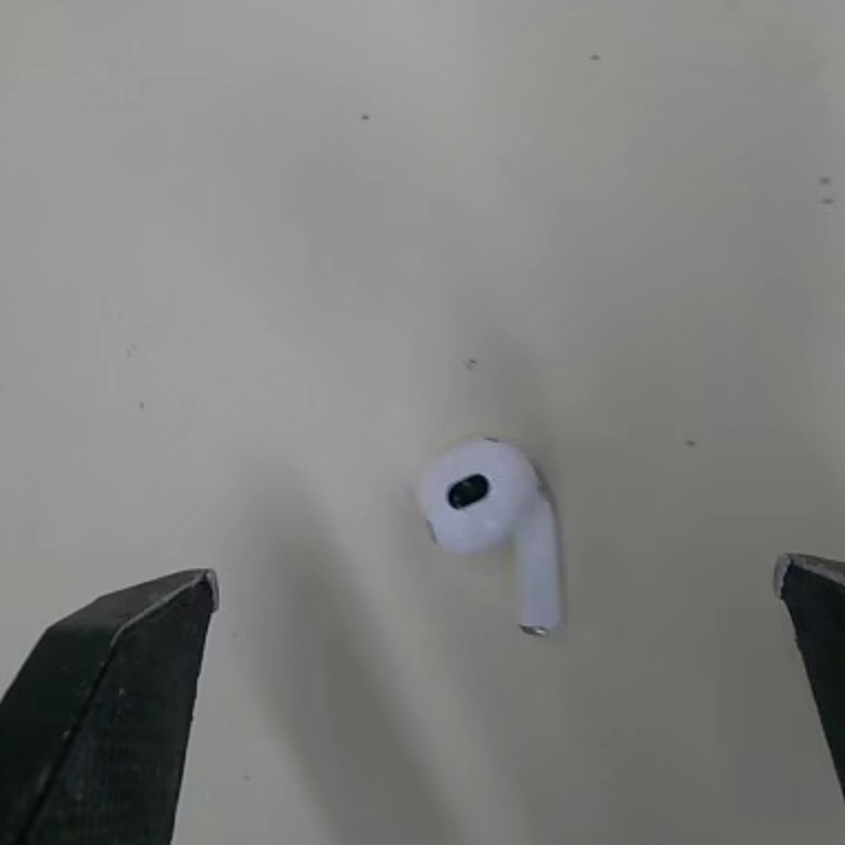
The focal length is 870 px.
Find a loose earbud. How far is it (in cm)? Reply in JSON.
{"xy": [487, 512], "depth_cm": 13.0}
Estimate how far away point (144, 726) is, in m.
0.08
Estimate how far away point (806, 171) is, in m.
0.12
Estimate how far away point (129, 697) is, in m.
0.07
